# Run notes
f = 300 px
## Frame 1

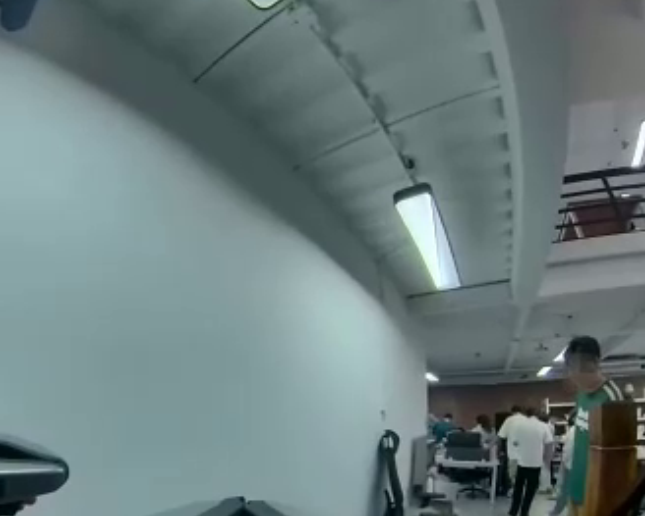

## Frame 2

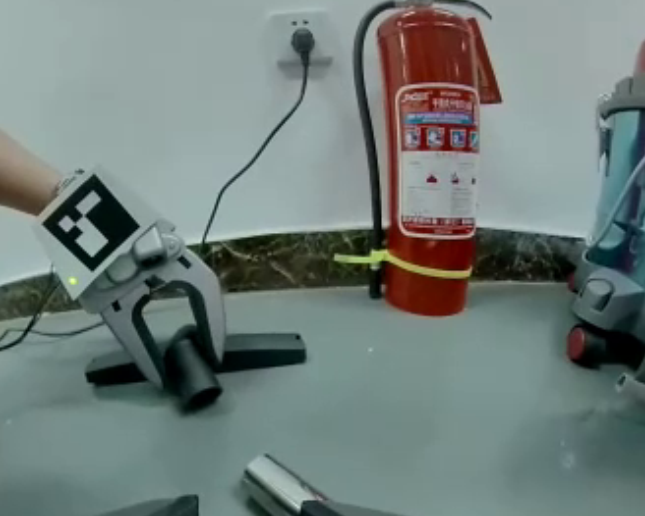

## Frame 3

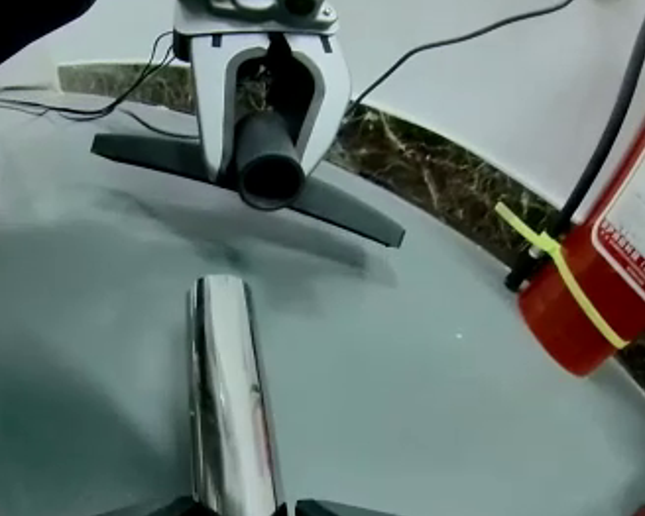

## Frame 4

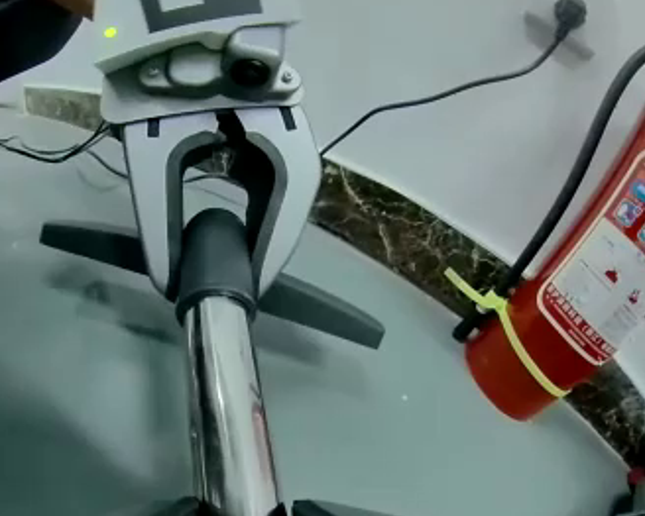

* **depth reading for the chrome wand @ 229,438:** 0.3 ft
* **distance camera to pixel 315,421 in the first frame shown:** 4.3 ft
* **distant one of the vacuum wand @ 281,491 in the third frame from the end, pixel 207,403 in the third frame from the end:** pixel 207,403 in the third frame from the end
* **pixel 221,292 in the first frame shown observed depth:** 3.3 ft
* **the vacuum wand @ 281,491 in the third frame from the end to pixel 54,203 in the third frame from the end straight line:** 0.9 ft
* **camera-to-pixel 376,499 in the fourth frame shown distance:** 0.6 ft
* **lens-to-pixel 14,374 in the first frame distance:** 1.2 ft
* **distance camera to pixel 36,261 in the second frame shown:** 1.5 ft
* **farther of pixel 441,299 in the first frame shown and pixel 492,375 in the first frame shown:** pixel 492,375 in the first frame shown
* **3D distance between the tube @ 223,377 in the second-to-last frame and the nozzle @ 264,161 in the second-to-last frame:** 0.4 ft
